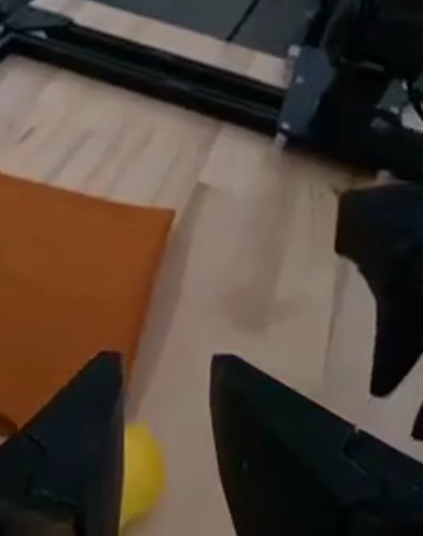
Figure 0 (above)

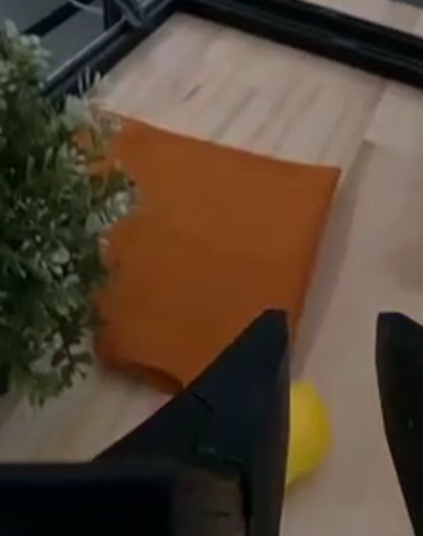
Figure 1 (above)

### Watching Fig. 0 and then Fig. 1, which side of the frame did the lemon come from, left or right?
left

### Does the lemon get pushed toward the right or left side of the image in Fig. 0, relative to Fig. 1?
left

